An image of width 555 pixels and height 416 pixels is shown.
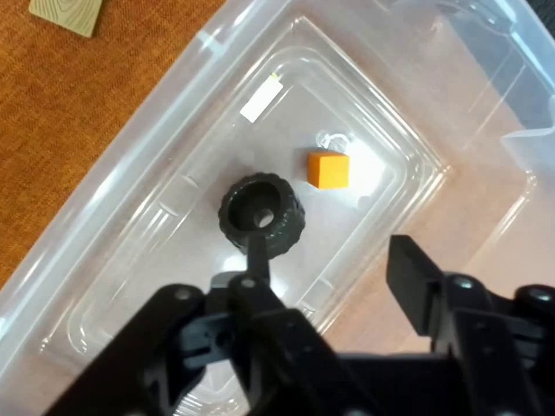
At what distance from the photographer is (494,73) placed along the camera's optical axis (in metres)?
0.25

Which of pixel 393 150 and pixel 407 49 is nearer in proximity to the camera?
pixel 407 49

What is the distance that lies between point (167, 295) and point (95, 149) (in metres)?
0.22

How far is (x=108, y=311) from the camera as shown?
34.2 cm

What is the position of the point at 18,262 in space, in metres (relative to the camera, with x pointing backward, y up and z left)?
(-0.310, -0.041, 0.196)

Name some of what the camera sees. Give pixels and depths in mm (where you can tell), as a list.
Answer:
- orange cube [328,173]: 328 mm
- black nut [259,199]

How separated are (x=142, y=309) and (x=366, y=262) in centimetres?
29.8

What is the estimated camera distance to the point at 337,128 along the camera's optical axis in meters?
0.34

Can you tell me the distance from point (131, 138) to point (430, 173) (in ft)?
0.85

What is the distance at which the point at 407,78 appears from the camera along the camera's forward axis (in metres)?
0.30

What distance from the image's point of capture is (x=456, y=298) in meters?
0.12

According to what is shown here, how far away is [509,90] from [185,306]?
231mm

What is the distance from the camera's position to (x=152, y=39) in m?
0.29

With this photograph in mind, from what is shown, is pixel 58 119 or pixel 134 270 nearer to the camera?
pixel 58 119

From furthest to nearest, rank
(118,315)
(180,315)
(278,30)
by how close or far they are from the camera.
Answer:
(118,315) > (278,30) > (180,315)

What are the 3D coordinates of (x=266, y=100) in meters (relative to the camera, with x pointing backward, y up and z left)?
(-0.323, 0.082, 0.008)

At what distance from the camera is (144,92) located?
299 millimetres

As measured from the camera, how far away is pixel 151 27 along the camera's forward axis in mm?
291
